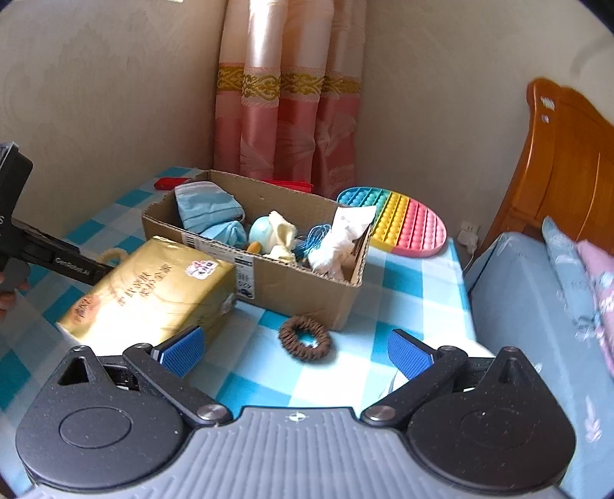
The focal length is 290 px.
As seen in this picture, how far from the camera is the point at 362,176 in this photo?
1101 mm

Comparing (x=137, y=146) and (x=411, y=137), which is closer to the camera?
(x=137, y=146)

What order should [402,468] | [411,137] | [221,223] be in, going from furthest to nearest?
1. [411,137]
2. [221,223]
3. [402,468]

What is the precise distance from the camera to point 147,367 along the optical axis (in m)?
0.073

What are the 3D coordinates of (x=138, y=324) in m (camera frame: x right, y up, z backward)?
(-0.111, -0.042, -0.173)

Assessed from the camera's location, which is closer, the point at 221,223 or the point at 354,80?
the point at 221,223

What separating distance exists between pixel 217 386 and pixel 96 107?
0.416 metres

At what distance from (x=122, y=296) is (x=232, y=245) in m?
0.148

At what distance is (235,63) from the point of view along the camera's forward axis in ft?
1.654

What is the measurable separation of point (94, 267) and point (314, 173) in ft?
2.148

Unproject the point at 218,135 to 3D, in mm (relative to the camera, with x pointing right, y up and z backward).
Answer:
(-193, 308, -619)

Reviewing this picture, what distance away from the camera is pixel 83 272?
0.202 meters

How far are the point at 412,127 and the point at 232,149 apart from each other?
0.697 meters

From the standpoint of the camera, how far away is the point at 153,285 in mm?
203

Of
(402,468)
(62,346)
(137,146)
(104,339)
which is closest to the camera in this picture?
(402,468)

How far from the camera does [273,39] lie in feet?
1.298

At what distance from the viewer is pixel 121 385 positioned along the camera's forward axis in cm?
8.0

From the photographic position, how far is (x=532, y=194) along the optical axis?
720 millimetres

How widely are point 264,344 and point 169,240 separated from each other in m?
0.132

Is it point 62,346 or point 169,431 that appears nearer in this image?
point 169,431

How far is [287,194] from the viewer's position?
0.346 m

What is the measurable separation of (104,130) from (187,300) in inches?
13.78

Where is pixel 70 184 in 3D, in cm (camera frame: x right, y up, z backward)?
(-33.5, 11.6, -30.9)
